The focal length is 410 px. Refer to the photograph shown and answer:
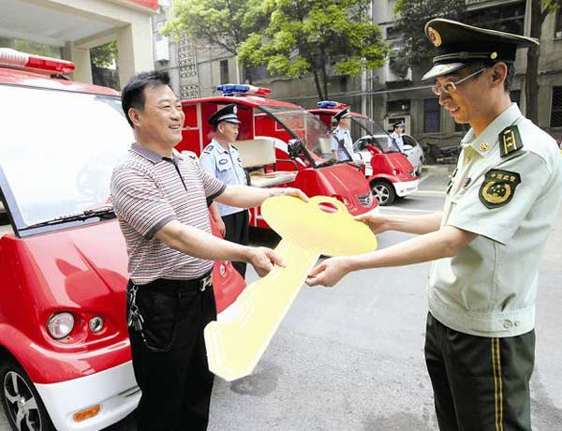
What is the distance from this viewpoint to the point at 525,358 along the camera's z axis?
1.36m

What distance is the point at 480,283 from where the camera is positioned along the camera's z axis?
4.30 ft

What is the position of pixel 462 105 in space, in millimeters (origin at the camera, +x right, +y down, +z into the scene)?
(606, -368, 1369)

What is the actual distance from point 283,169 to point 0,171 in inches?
205

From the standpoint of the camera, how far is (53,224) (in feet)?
7.15

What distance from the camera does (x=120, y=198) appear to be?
1541 millimetres

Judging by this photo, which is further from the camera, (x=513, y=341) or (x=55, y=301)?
(x=55, y=301)

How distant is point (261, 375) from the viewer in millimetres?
2770

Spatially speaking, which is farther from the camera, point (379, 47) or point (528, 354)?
point (379, 47)

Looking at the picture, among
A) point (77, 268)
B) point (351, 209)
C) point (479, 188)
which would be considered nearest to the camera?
point (479, 188)

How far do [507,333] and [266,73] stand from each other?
21.9 metres

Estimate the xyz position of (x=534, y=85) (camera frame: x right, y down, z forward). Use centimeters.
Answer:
(678, -347, 1095)

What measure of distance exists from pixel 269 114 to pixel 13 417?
13.7ft

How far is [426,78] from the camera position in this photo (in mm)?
1465

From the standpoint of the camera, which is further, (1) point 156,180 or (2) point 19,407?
(2) point 19,407

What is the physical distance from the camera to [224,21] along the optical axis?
1769 cm

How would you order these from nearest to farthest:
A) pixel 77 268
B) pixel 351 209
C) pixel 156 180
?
1. pixel 156 180
2. pixel 77 268
3. pixel 351 209

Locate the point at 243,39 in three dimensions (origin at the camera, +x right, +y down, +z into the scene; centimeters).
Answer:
(-169, -782, 1823)

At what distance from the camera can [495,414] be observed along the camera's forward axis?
1330 mm

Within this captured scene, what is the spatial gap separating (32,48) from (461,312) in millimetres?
11812

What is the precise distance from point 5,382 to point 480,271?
2.28m

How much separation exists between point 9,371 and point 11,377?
4 cm

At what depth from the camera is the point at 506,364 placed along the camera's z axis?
1.33 meters
